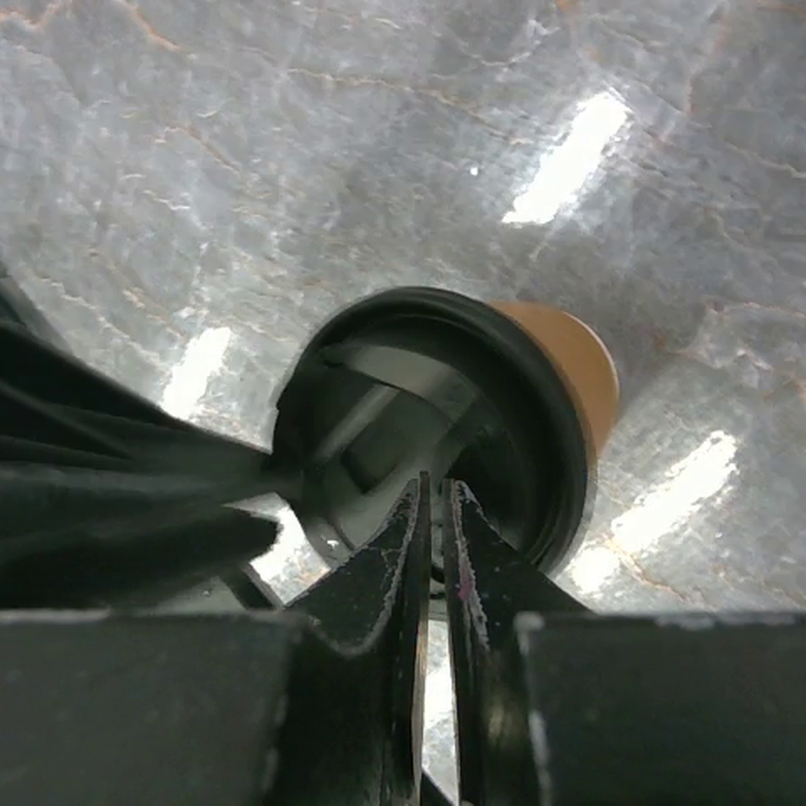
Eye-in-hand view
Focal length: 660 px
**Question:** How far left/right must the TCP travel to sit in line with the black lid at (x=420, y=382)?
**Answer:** 0.3 centimetres left.

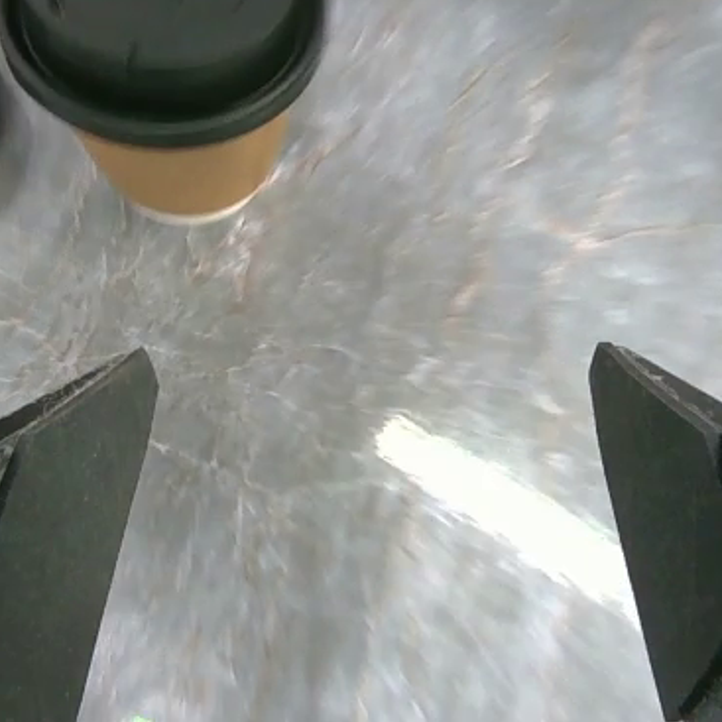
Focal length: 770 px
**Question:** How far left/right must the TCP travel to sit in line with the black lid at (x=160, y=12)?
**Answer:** 5.3 centimetres left.

